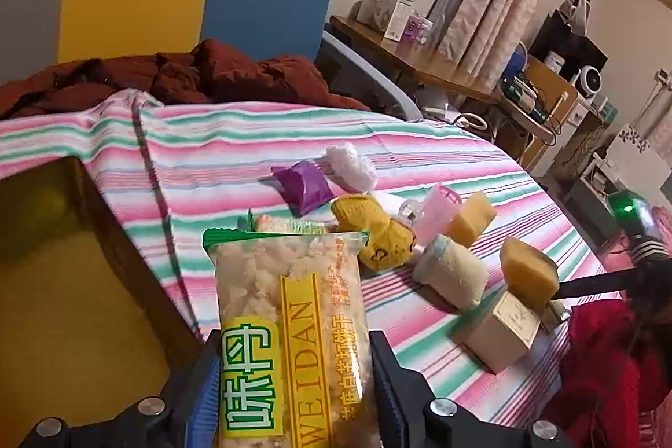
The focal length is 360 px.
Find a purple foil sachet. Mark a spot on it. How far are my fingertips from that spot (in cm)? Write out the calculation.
Where the fingertips would meet: pixel (295, 335), depth ≈ 13.1 cm
Purple foil sachet: pixel (304, 190), depth ≈ 35.5 cm
Ahead = object depth - fingertip depth = 35.5 - 13.1 = 22.4 cm
Right of the fingertips ≈ 0.9 cm
Down from the fingertips ≈ -8.8 cm
Total distance = √(ahead² + right² + down²) = √(22.4² + 0.9² + (-8.8)²) = 24.1 cm
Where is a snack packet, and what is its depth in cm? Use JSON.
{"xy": [296, 378], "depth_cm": 9.6}
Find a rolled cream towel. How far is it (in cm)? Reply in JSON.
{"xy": [452, 274], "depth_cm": 31.0}
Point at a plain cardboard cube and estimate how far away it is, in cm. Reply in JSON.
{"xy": [507, 331], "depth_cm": 26.9}
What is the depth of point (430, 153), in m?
0.56
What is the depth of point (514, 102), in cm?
144.3
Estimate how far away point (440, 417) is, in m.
0.07
